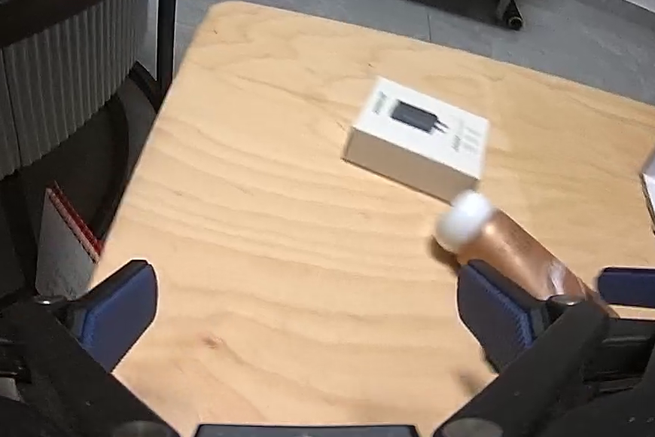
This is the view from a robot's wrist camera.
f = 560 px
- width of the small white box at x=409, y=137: 7 centimeters
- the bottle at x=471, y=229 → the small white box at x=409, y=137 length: 7 centimeters
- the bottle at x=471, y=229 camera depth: 26 centimeters
